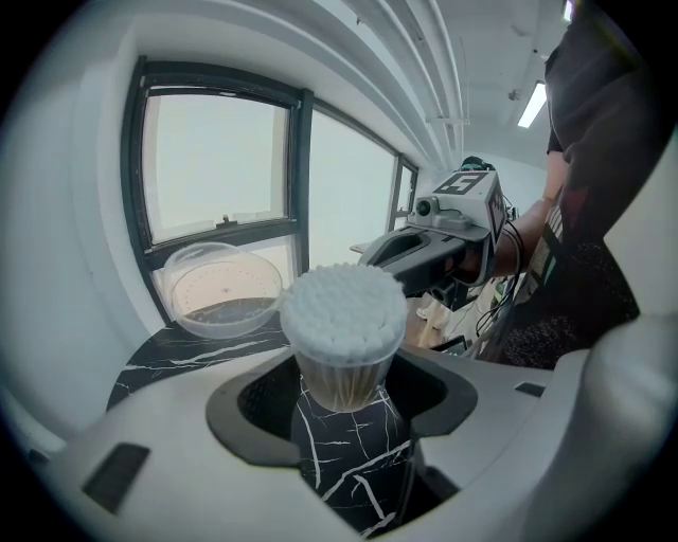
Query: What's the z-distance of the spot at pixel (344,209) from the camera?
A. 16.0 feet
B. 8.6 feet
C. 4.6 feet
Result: C. 4.6 feet
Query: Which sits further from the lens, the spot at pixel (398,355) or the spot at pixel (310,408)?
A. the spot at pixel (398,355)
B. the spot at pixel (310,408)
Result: B. the spot at pixel (310,408)
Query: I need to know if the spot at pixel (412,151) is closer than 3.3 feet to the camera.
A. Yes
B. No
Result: B. No
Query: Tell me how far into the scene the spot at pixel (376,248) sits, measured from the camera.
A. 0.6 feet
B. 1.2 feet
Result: A. 0.6 feet
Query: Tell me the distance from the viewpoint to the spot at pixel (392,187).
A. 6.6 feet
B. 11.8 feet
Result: A. 6.6 feet
